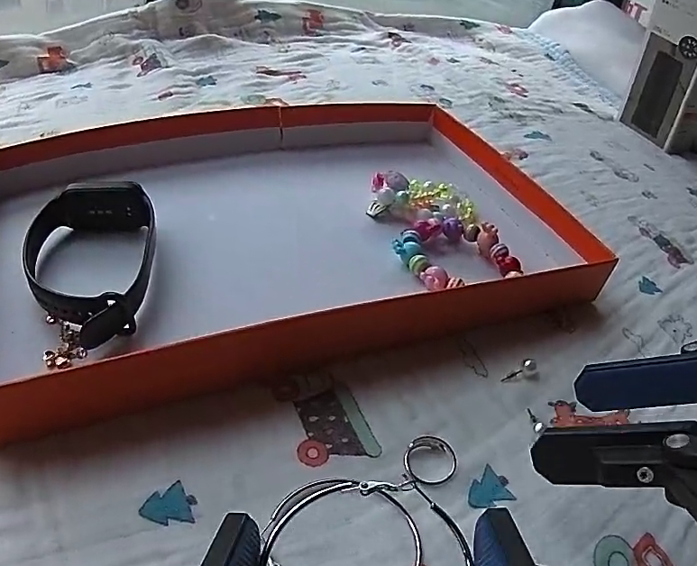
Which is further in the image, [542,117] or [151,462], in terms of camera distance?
[542,117]

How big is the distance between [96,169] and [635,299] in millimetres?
325

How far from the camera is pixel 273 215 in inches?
11.52

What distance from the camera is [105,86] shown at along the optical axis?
16.25 inches

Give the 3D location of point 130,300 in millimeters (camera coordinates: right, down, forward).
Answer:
(-86, 5, 209)

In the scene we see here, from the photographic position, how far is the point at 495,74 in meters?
0.572

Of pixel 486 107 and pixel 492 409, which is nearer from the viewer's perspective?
pixel 492 409

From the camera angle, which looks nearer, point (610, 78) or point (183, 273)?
point (183, 273)

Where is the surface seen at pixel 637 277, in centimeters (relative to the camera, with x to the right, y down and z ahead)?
(17.8, -0.9, 31.0)

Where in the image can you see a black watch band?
(90, 256)

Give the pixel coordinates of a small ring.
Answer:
(429, 460)

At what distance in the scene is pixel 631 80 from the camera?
0.527 metres

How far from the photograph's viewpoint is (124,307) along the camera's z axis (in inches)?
8.00

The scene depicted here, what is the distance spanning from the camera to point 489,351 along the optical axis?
237mm

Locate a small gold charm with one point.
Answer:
(63, 357)

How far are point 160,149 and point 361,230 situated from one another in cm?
13.7

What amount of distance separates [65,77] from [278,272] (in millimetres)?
334

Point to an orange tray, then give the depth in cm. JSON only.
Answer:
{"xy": [277, 330], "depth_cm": 19.0}

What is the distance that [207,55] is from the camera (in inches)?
18.78

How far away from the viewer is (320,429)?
193 mm

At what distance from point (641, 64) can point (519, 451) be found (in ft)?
1.659
